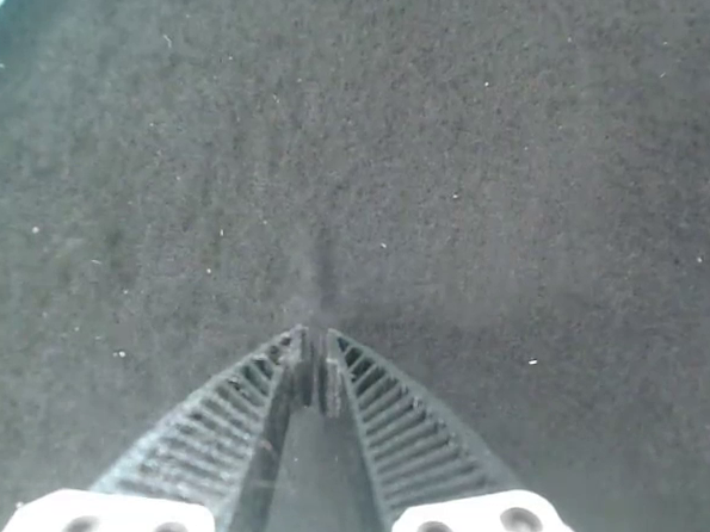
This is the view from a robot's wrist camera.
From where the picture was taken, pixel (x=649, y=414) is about 14.0 cm away.
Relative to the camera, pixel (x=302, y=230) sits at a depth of 14.4 cm.
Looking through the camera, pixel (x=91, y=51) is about 15.3 cm away.
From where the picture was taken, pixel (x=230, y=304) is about 14.1 cm away.
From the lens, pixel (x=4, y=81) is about 15.0 cm away.
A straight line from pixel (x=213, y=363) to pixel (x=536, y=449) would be 8.5 cm long.
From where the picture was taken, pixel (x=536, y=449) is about 13.8 cm away.
